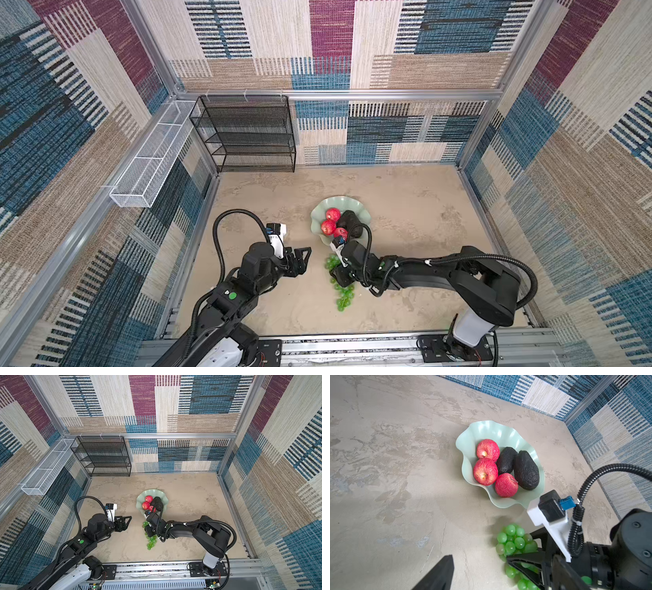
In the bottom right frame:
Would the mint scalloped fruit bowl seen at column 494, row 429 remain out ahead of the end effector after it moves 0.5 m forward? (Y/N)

N

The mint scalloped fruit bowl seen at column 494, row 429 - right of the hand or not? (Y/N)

N

